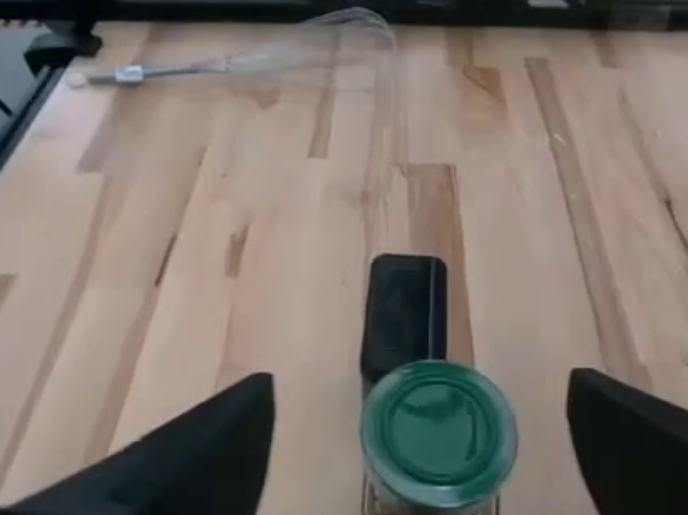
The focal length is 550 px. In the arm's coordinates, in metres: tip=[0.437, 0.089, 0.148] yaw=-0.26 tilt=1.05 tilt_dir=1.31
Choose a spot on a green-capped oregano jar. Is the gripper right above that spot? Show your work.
Green-capped oregano jar: pixel (437, 442)
Spot straight below the gripper: (413, 482)
Gap right in the picture ≈ 0.007 m
Gap up in the picture ≈ 0.011 m
Picture right, in the arm's axes = (cos(yaw), sin(yaw)) = (cos(-0.26), sin(-0.26)) = (0.966, -0.257)
Picture up, in the arm's axes = (-sin(yaw), cos(yaw)) = (0.257, 0.966)
Move = gap right · picture right + gap up · picture up = 0.007 · (0.966, -0.257) + 0.011 · (0.257, 0.966) = (0.010, 0.009) m
New position = tip + move = (0.437, 0.089) + (0.010, 0.009) = (0.447, 0.098) m
Length of the move = √(0.010² + 0.009²) = 0.013 m
Lined up (within 0.02 m)? 0.013 < 0.02, so yes
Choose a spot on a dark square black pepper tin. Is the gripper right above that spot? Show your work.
Dark square black pepper tin: pixel (404, 313)
Spot straight below the gripper: (413, 482)
Gap right in the picture ≈ 0.001 m
Gap up in the picture ≈ 0.074 m
Picture right, in the arm's axes = (cos(yaw), sin(yaw)) = (cos(-0.26), sin(-0.26)) = (0.966, -0.257)
Picture up, in the arm's axes = (-sin(yaw), cos(yaw)) = (0.257, 0.966)
Move = gap right · picture right + gap up · picture up = 0.001 · (0.966, -0.257) + 0.074 · (0.257, 0.966) = (0.020, 0.071) m
New position = tip + move = (0.437, 0.089) + (0.020, 0.071) = (0.457, 0.160) m
Length of the move = √(0.020² + 0.071²) = 0.074 m
Lined up (within 0.02 m)? 0.074 ≥ 0.02, so no
